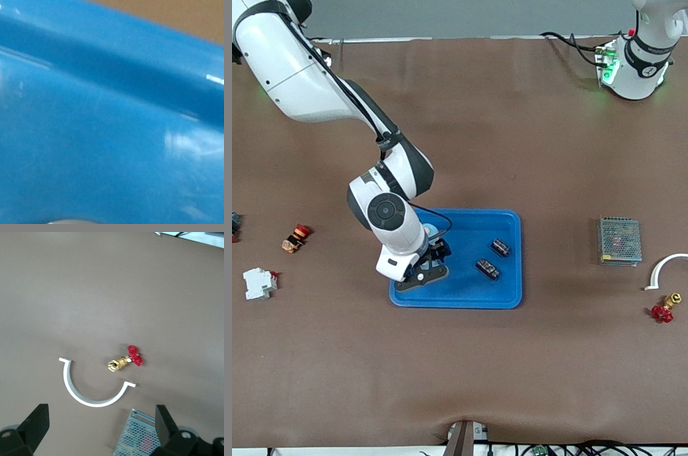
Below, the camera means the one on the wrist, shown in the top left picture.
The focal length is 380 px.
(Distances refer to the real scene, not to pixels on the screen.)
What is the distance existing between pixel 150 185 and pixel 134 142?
20 millimetres

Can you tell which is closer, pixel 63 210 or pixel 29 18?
pixel 29 18

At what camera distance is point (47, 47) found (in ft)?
0.47

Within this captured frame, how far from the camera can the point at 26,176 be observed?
160 mm

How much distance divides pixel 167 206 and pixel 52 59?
0.08 meters

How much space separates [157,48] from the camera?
0.13 metres

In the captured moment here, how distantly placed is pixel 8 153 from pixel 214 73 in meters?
0.09

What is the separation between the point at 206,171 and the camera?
157 millimetres

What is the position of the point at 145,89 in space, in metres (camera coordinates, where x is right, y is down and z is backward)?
(0.013, -0.008, -0.147)

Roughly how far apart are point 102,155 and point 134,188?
0.02 meters

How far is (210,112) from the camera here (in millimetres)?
147

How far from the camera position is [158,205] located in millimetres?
157

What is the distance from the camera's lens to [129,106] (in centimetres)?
15.9

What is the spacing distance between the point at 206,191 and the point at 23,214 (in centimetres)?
7.9

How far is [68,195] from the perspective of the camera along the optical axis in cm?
15.9

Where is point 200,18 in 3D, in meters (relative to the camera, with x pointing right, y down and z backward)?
(0.037, -0.039, -0.163)

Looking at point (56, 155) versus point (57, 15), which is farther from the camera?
point (56, 155)

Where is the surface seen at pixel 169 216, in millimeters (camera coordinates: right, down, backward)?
(24, 45, -157)

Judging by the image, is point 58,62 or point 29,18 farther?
point 58,62

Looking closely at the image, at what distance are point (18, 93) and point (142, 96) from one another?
2.08 inches

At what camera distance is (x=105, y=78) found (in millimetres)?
152
